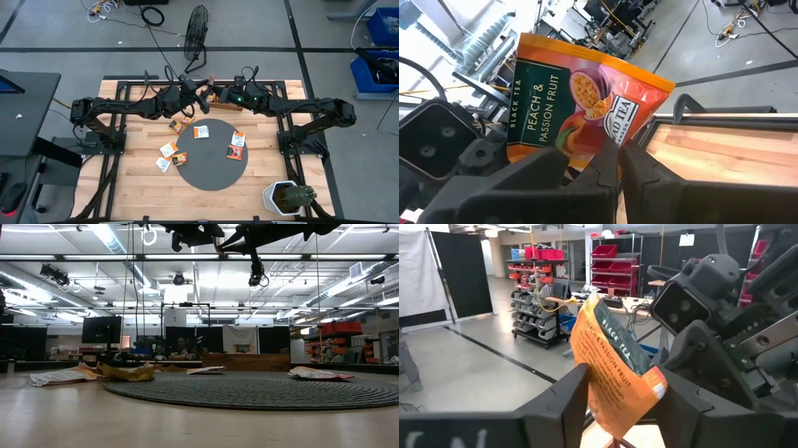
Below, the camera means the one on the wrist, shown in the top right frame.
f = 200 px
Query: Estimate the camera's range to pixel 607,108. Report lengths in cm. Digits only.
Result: 10.3
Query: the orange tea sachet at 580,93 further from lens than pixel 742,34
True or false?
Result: false
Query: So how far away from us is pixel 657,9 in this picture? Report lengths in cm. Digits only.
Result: 513.2
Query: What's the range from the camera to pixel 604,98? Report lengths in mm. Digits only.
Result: 102
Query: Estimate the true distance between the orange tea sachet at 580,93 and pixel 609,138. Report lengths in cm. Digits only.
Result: 2.8
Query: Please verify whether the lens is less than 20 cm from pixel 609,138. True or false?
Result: true
